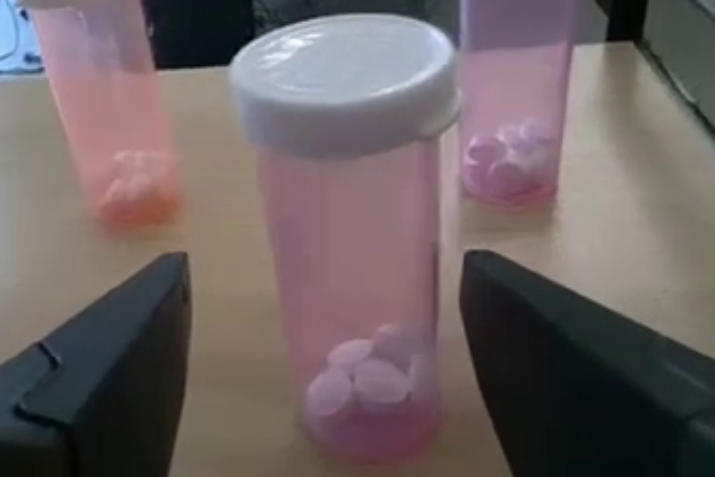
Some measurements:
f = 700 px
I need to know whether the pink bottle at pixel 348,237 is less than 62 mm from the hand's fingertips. yes
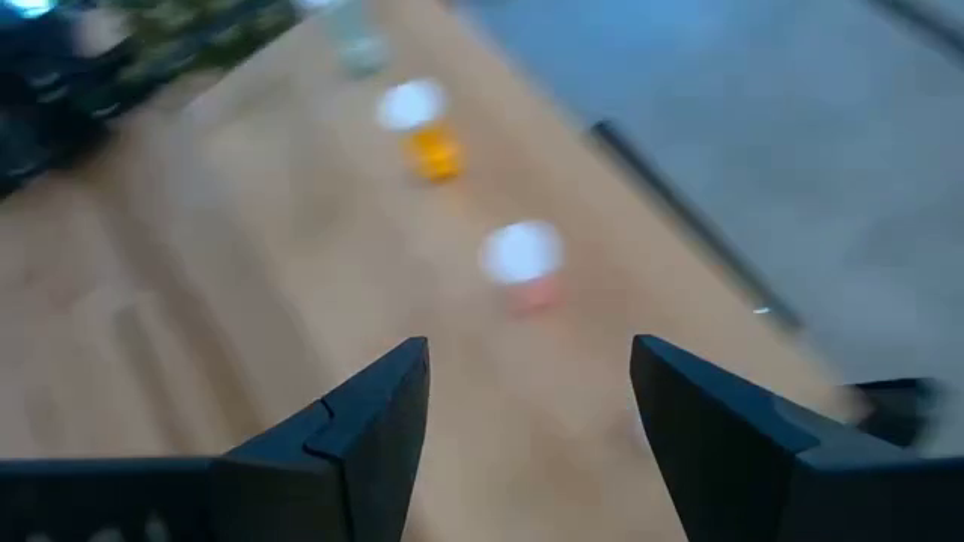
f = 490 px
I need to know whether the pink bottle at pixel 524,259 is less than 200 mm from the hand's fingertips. yes
